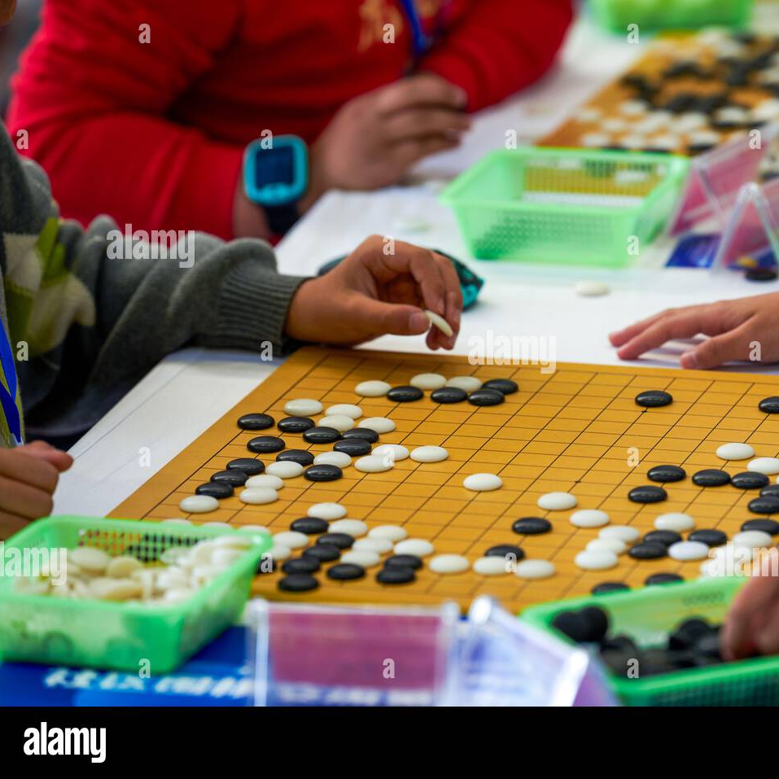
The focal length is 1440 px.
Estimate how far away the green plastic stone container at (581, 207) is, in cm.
176.2
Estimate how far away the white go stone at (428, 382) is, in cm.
138.8
